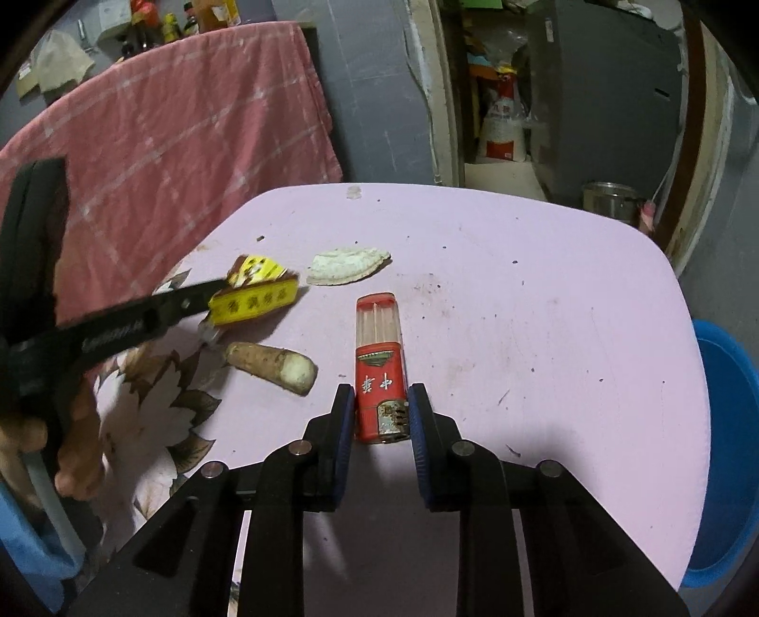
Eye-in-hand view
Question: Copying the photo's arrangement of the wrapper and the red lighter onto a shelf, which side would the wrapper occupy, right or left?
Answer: Left

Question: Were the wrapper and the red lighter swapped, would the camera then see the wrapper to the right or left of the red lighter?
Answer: Right

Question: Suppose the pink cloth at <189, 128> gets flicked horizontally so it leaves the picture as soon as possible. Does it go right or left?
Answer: Left

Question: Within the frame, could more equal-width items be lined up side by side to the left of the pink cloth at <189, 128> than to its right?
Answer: No

